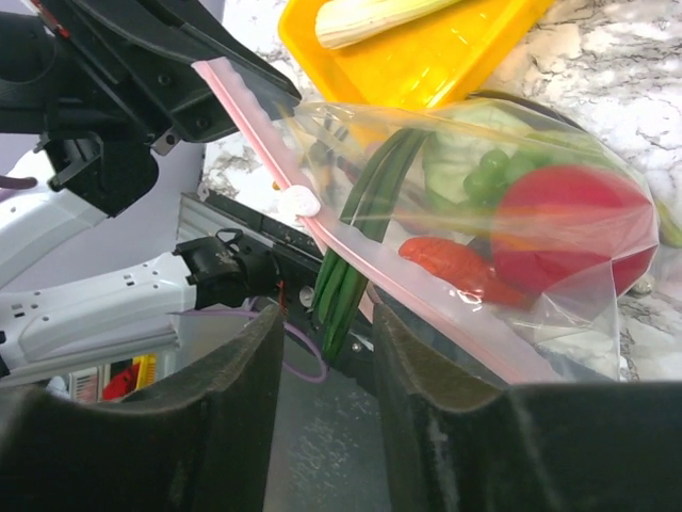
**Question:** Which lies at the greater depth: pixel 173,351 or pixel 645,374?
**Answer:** Pixel 173,351.

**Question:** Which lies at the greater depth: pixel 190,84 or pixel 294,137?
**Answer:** Pixel 190,84.

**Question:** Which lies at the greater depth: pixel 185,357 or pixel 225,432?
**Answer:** Pixel 185,357.

